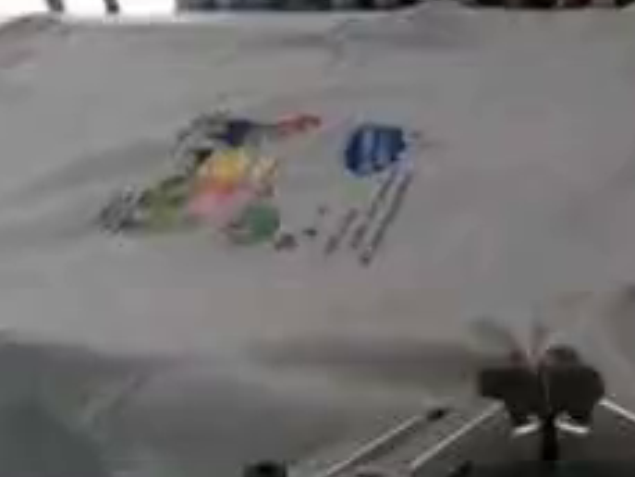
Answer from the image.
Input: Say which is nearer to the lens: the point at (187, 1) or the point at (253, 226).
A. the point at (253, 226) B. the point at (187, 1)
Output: A. the point at (253, 226)
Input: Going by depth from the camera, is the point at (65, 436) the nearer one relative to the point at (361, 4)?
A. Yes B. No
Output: A. Yes
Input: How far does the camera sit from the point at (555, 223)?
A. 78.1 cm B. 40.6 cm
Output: B. 40.6 cm
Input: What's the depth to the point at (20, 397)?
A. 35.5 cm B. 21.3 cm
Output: A. 35.5 cm
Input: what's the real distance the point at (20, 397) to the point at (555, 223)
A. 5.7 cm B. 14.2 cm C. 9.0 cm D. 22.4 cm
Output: D. 22.4 cm
